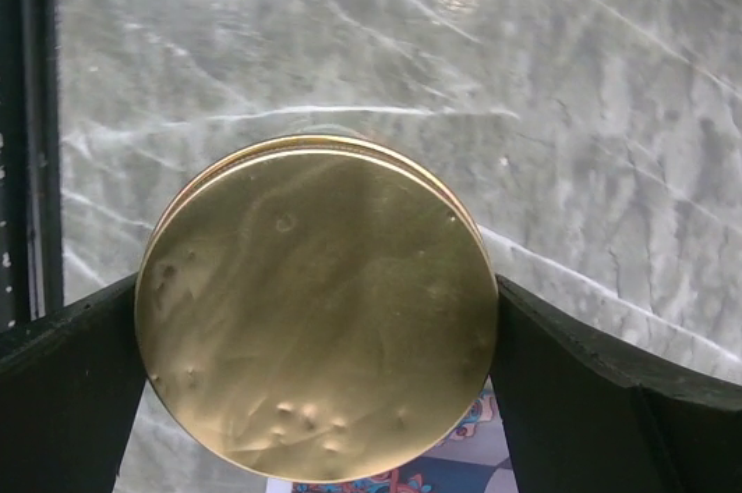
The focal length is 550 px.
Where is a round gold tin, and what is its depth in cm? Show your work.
Position in the image: (315, 311)
Opposite edges: (135, 308), (495, 308)
Span in the image = 495 − 135 = 360 px
Actual span ≈ 7.6 cm
Distance = focal length × actual span ÷ span in the image = 550 × 7.6 ÷ 360 = 11.6 cm
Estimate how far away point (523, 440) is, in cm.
11.3
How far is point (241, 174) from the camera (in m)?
0.109
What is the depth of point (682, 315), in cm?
19.5
